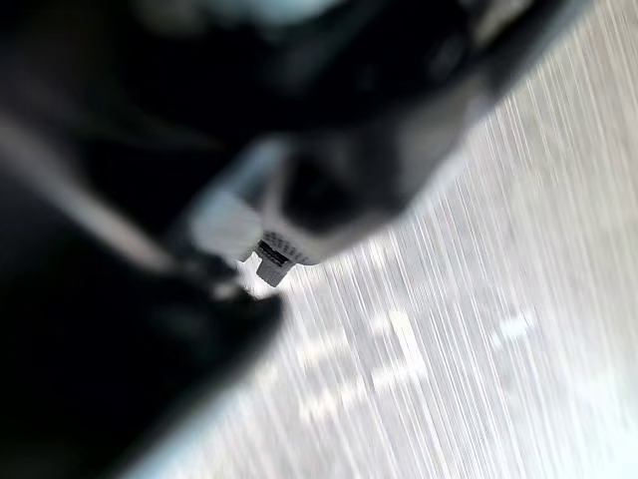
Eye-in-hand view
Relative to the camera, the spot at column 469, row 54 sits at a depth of 8 centimetres.
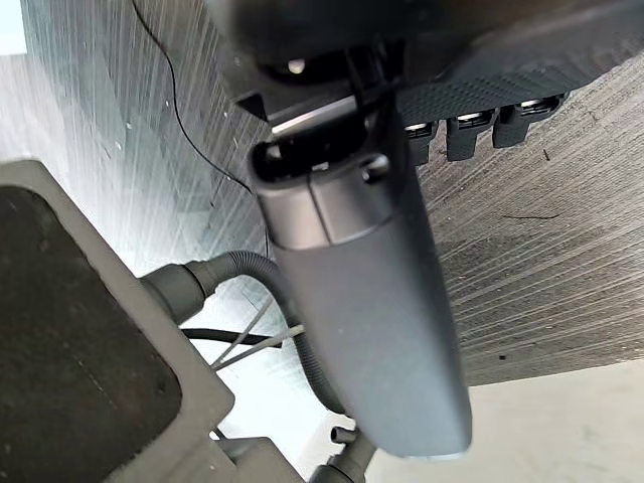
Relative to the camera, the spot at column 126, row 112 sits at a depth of 85 centimetres.
